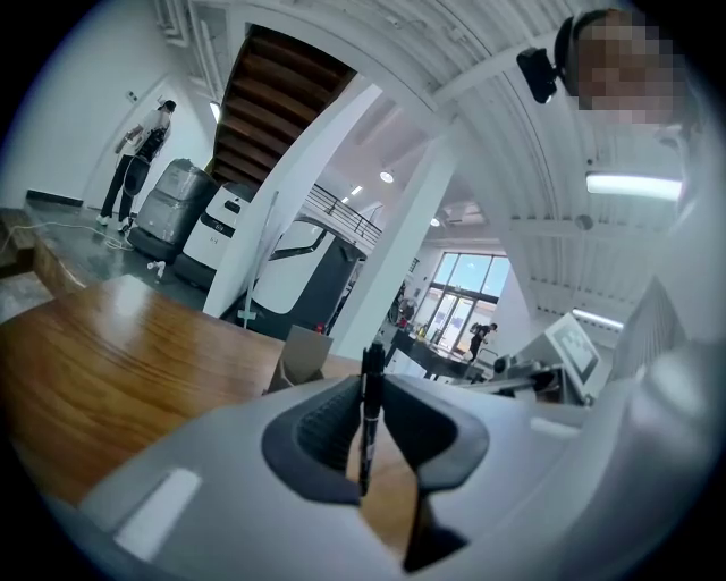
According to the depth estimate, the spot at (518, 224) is 1.81 meters from the camera.
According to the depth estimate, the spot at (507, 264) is 5.25 meters from the camera.
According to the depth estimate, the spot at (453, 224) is 6.75 meters from the camera.
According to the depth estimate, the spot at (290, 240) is 1.27 meters from the camera.
